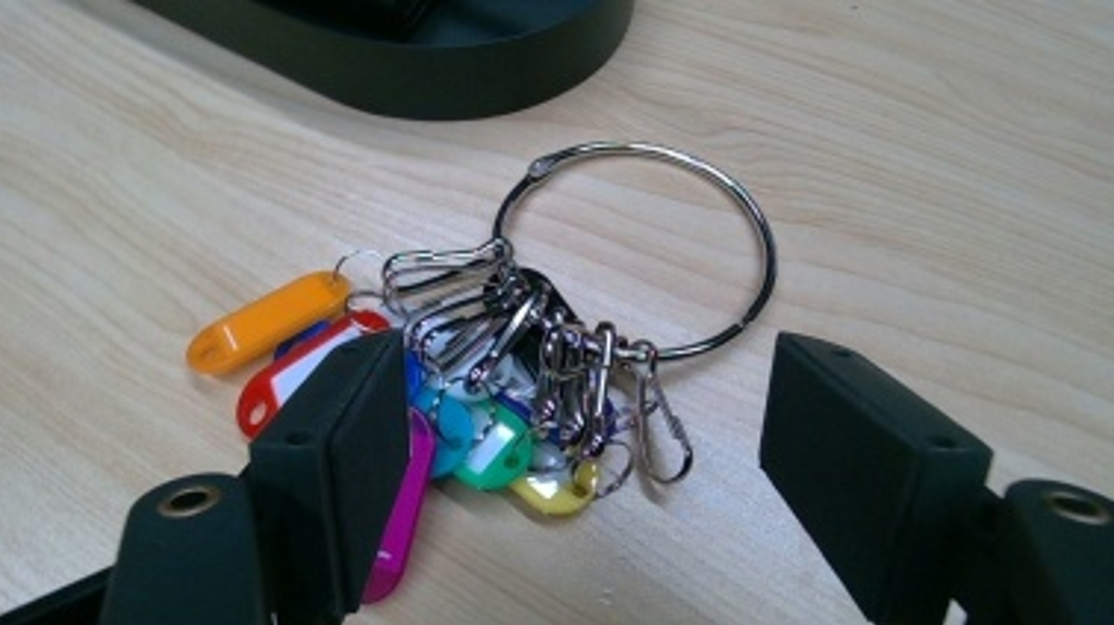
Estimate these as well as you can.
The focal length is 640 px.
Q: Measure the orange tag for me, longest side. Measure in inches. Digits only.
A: 1.9
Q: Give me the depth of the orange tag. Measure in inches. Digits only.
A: 7.0
